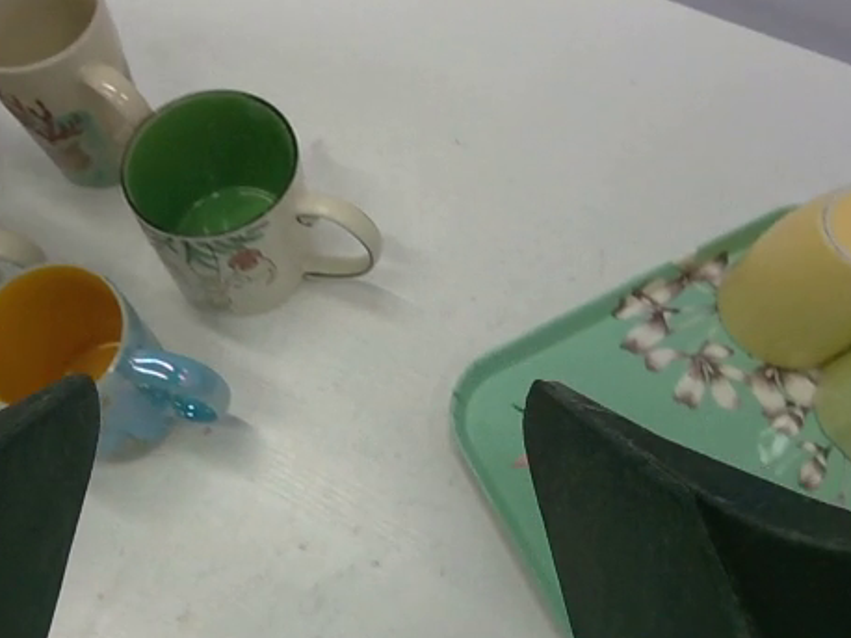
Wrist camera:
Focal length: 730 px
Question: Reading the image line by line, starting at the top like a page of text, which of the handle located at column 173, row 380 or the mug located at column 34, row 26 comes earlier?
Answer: The mug

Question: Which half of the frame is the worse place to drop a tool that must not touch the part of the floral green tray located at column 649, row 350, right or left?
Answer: Right

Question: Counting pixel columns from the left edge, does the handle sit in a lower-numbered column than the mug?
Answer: No

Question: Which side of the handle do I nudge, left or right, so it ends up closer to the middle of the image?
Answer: Left

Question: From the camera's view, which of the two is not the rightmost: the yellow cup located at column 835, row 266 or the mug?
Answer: The mug

